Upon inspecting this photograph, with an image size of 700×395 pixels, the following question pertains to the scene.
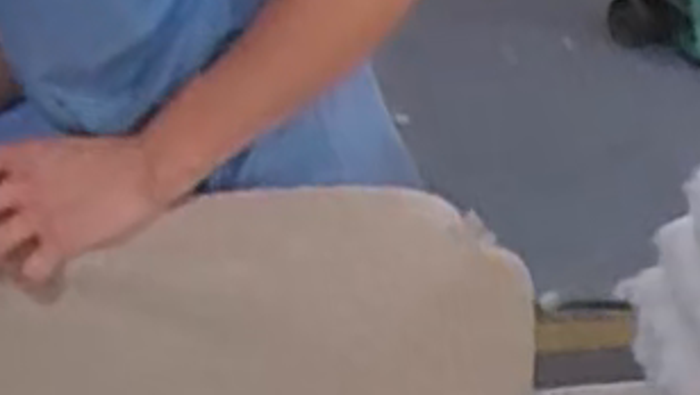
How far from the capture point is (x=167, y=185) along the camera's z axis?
1.02 metres

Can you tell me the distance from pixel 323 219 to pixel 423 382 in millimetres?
134

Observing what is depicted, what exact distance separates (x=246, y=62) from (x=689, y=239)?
0.38m

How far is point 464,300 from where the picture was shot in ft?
3.15

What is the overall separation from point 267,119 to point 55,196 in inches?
6.58

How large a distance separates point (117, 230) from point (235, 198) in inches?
3.37

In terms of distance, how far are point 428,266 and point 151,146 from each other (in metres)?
0.22

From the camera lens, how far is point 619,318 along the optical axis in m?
2.77

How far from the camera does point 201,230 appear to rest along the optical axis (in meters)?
1.01

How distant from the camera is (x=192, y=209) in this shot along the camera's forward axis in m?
1.02

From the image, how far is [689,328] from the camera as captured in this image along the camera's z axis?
1058 millimetres

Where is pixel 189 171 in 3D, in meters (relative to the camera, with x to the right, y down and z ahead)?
(-0.112, -0.019, 1.012)

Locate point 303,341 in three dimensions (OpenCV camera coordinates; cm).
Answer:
(-3.2, 10.1, 99.7)

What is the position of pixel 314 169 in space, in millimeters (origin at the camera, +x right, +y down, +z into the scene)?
(-27, -22, 1089)

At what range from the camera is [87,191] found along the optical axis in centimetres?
104.2

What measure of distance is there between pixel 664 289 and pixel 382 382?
256mm

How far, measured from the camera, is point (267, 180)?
3.553 ft

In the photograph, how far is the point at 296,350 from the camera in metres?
1.00
